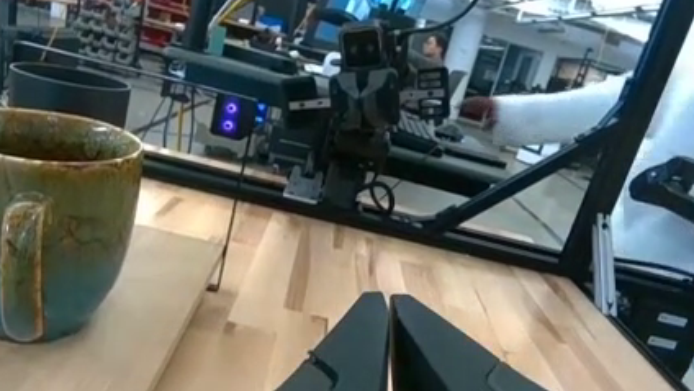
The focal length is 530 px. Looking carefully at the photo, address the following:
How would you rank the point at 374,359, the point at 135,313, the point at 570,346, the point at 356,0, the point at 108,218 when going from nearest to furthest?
the point at 374,359
the point at 108,218
the point at 135,313
the point at 570,346
the point at 356,0

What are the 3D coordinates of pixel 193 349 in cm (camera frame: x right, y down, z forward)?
(-11.4, 11.5, 38.7)

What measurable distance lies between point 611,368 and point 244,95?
781mm

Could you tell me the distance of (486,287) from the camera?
2.159 ft

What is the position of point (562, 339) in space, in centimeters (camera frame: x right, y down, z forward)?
(23.2, 15.5, 56.5)

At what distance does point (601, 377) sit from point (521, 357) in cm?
8.2

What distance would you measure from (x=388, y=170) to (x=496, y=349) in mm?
563

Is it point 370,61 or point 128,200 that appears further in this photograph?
point 370,61

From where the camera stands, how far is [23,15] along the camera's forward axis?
12.491ft

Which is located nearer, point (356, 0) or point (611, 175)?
point (611, 175)

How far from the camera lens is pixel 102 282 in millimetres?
292

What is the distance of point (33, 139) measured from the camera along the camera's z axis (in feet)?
1.034

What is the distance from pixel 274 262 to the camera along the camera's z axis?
565 mm

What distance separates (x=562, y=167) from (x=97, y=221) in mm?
645

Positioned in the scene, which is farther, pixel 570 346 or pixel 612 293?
pixel 612 293

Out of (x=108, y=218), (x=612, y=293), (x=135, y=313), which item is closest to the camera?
(x=108, y=218)

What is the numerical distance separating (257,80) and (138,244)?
635 millimetres

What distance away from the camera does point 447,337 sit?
8.2 cm

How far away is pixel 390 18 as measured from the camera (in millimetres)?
619

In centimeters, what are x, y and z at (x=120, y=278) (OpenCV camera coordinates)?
(-16.4, 6.1, 37.8)

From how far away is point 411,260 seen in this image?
67.4 centimetres

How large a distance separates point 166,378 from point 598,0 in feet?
16.892

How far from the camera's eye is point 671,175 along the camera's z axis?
0.875 m
